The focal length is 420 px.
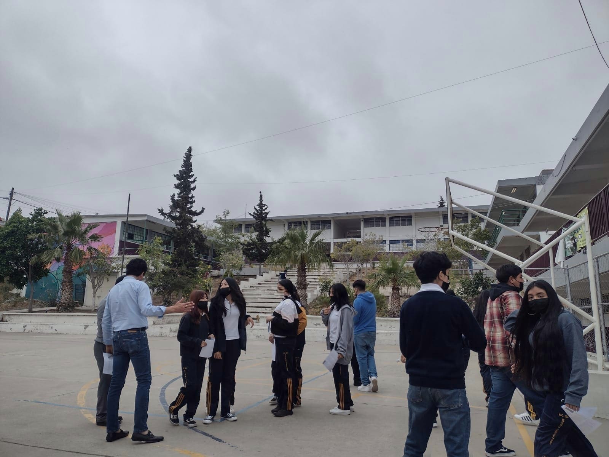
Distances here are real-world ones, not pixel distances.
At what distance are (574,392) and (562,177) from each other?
36.3 feet

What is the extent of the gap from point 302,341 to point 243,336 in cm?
95

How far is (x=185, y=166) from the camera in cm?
3397

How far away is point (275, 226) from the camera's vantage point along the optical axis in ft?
170

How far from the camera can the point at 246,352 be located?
41.7 feet

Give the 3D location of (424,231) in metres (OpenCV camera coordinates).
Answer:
(9.89, 0.24, 34.62)

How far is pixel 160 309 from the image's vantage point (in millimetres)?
4359

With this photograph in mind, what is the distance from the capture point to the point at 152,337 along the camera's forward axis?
1742 cm

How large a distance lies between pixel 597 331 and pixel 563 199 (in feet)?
34.5

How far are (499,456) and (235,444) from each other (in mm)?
2585

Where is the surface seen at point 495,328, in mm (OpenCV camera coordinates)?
(1869, 980, 4105)

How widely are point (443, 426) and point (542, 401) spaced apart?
1220 mm

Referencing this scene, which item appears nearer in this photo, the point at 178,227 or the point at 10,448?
the point at 10,448

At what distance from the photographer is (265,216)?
41625 mm

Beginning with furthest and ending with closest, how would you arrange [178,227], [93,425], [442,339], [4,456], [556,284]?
[178,227] > [556,284] > [93,425] > [4,456] > [442,339]

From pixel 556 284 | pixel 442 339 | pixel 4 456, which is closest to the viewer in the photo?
pixel 442 339

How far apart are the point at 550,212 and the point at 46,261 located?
26027mm

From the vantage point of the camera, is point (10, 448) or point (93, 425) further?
point (93, 425)

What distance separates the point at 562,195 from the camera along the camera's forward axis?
14211 mm

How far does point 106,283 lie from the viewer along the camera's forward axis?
97.7ft

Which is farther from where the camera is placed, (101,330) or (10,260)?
(10,260)

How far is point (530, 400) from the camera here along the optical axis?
3.56 m

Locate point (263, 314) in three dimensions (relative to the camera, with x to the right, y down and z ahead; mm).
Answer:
(-1976, 4146, 20297)
